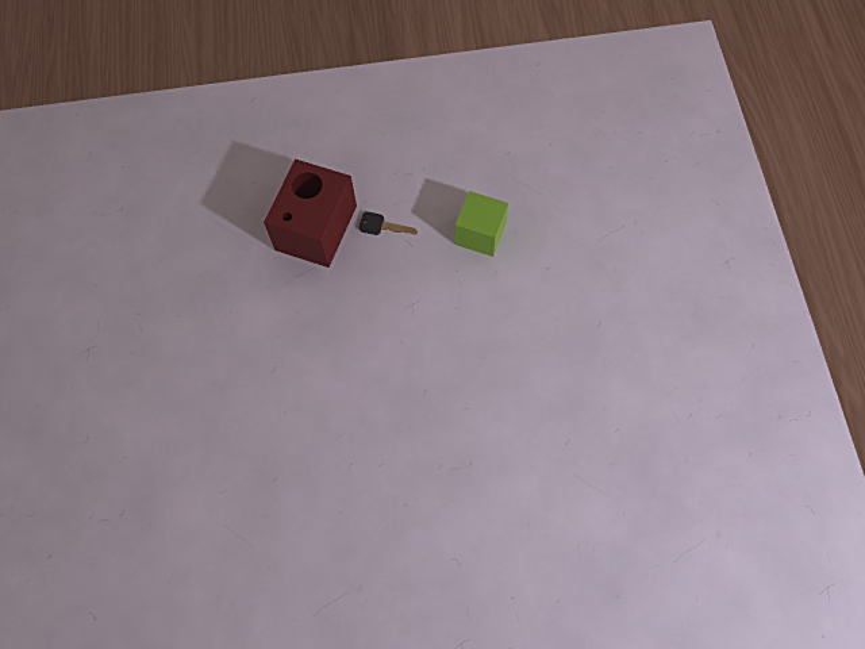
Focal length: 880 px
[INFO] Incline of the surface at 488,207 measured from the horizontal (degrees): 0°
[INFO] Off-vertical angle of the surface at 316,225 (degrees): 90°
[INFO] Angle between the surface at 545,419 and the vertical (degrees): 90°
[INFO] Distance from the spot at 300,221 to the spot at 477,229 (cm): 15cm
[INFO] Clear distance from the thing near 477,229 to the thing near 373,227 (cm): 4cm
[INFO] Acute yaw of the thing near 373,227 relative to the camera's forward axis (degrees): 74°
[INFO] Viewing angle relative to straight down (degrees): 23°
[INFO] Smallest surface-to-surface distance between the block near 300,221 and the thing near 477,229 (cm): 10cm
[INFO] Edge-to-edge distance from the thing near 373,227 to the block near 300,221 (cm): 1cm
